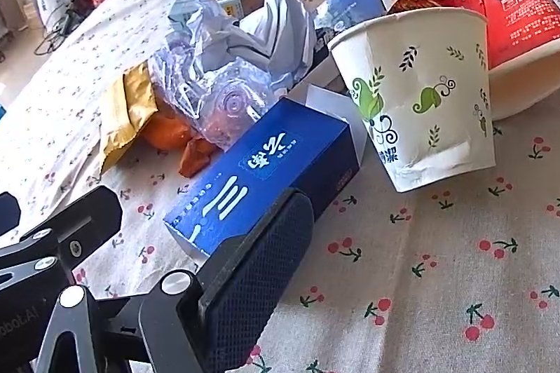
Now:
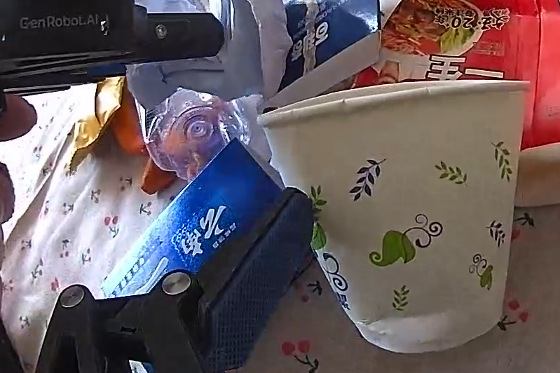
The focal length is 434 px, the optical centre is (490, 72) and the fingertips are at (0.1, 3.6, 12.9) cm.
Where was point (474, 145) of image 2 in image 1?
[465, 41]
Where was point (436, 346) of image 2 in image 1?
[461, 168]
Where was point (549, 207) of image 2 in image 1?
[509, 120]
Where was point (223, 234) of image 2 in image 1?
[285, 148]
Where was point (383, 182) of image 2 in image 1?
[418, 60]
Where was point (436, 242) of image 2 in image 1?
[453, 93]
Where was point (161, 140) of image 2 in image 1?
[207, 115]
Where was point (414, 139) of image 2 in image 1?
[433, 36]
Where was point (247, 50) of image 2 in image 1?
[290, 40]
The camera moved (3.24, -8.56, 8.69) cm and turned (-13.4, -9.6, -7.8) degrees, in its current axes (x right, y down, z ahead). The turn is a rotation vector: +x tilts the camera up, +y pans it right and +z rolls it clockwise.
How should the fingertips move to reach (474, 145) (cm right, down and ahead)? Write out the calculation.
Match in image 1: (465, 41)
Lens distortion: small
With the camera's turn undone = (465, 41) rotated by (13.4, 9.6, 7.8) degrees = (550, -63)
Disparity in y = -63 - 145 = -208 px
Pixels from centre = -63 - 72 = -135 px
Depth = (focal length × move down - pixels from centre × move ahead) / disparity = (434 × (-8.56) - (-135) × 8.69) / (-208) = (-3715.04 - (-1173.15)) / (-208) = -2541.89 / (-208) = 12.2 cm
Right of the camera = (x - centre x) × depth / focal length = (474 - 490) × 12.2 / 434 = -0.4 cm
Down from the camera = (y - centre y) × depth / focal length = (145 - 72) × 12.2 / 434 = 2.1 cm
Offset = (right, down, depth) - fingertips = (-0.4, 2.1, 12.2) - (0.1, 3.6, 12.9) = (-0.5, -1.5, -0.7) cm
If I closed now, would that point be between the fingertips? maybe
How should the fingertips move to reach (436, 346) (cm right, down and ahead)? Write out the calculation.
Match in image 1: (461, 168)
Lens distortion: too large to triangulate
Depth by eye ≈ 11.3 cm
Right of the camera ≈ -1.7 cm
Down from the camera ≈ 8.4 cm
Offset = (right, down, depth) - fingertips = (-1.7, 8.4, 11.3) - (0.1, 3.6, 12.9) = (-1.8, 4.8, -1.6) cm
If I closed now, would that point be between the fingertips? no
